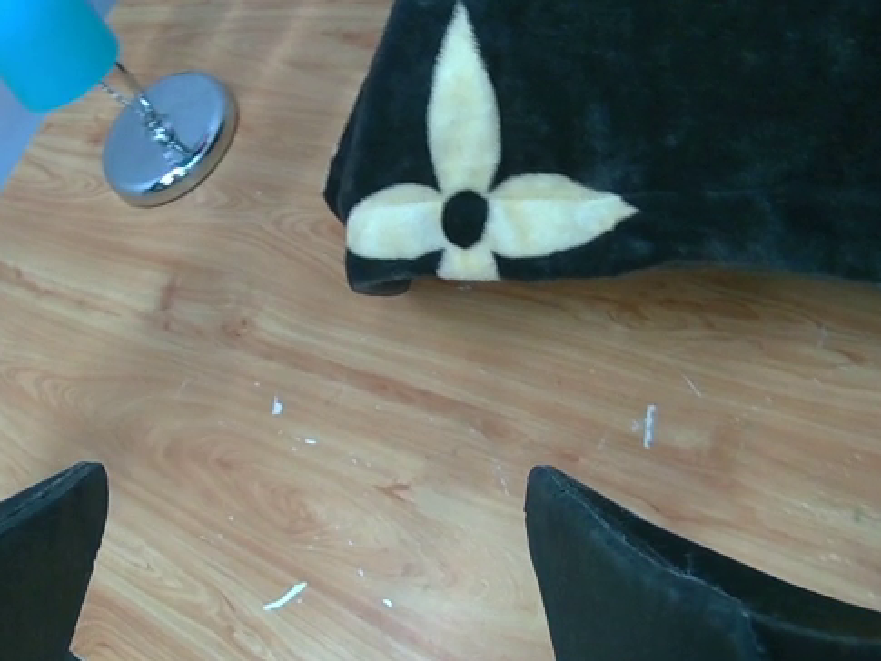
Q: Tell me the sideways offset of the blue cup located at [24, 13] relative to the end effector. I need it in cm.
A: Left 18.8 cm.
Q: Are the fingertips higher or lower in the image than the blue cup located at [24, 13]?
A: Lower.
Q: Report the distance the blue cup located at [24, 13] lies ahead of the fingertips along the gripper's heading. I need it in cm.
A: 37.0 cm.
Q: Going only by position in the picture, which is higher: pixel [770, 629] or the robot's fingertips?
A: The robot's fingertips.
